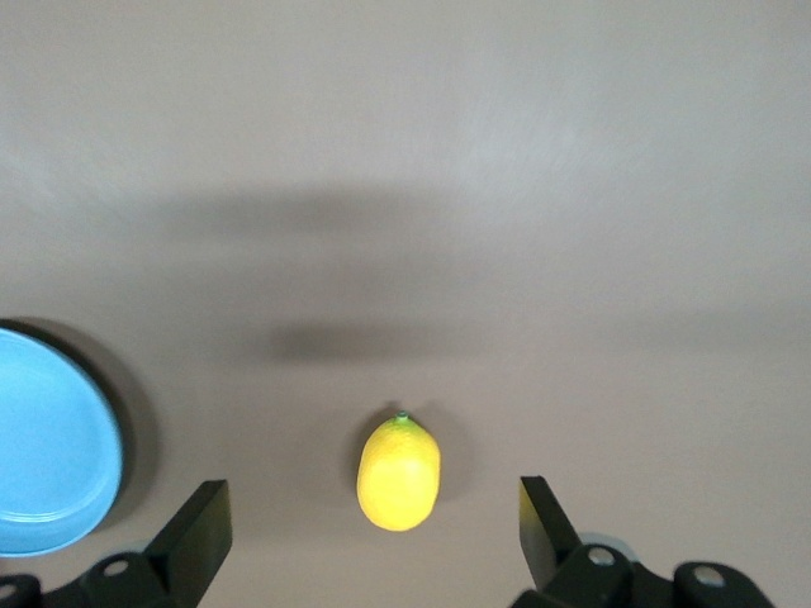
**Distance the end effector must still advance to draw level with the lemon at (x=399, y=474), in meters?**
0.172 meters.

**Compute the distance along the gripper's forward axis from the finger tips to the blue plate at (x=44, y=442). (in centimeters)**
23.2 centimeters.

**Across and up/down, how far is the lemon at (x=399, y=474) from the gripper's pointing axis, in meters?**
Right 0.006 meters; down 0.079 meters.

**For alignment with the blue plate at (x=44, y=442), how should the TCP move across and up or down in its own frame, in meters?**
Left 0.288 meters; down 0.080 meters.

